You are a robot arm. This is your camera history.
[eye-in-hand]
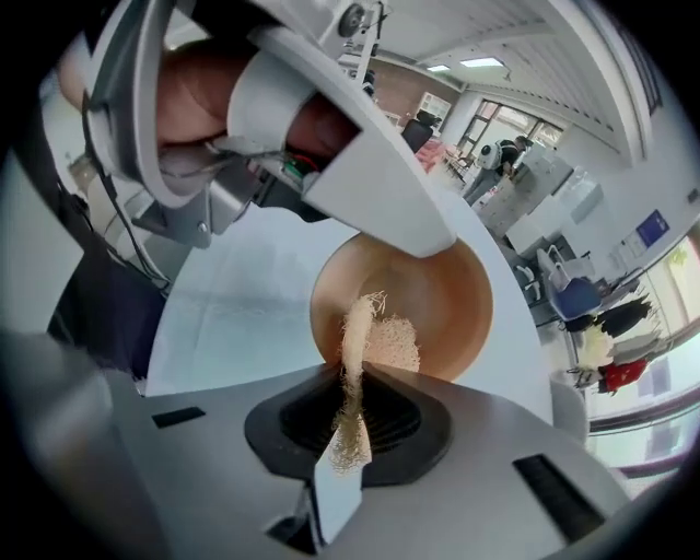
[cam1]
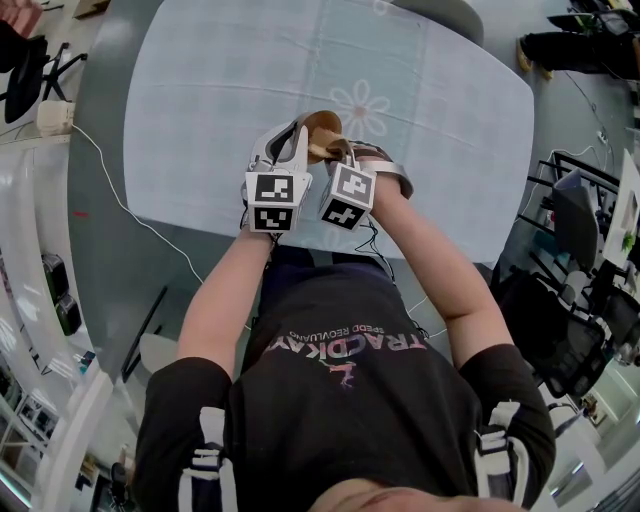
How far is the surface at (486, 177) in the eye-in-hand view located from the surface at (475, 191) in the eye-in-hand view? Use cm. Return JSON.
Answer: {"answer_cm": 32}
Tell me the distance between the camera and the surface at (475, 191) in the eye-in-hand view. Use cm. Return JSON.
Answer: {"answer_cm": 230}
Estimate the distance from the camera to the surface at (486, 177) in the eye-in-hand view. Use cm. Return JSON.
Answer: {"answer_cm": 203}
